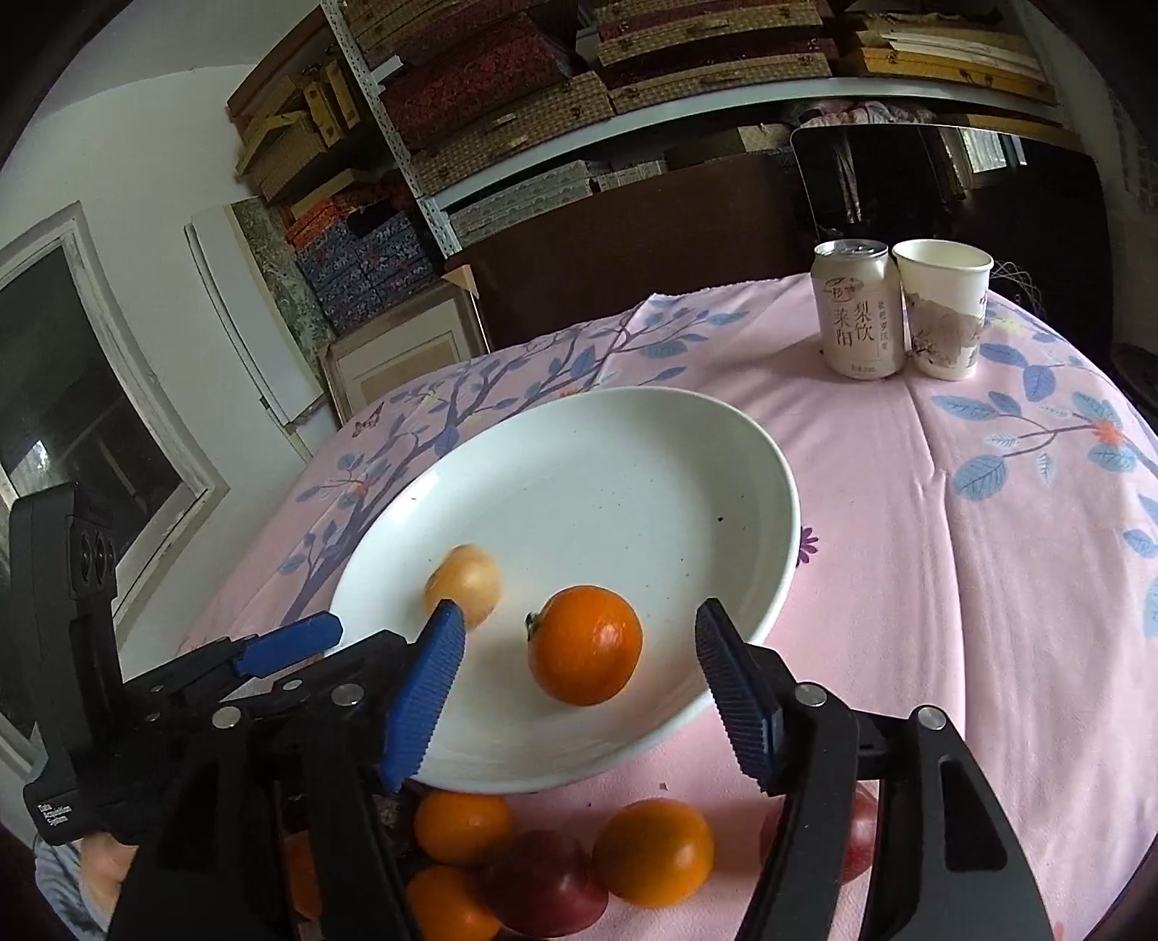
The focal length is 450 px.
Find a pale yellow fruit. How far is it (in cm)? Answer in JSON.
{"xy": [468, 576], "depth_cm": 20.5}
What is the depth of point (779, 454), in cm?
19.0
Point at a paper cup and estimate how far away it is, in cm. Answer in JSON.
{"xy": [931, 279], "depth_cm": 18.4}
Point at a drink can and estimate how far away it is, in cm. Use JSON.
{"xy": [854, 272], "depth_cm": 21.5}
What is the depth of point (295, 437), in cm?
126.9
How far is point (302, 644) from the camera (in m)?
0.177
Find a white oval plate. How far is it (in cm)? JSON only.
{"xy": [661, 498], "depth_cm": 24.3}
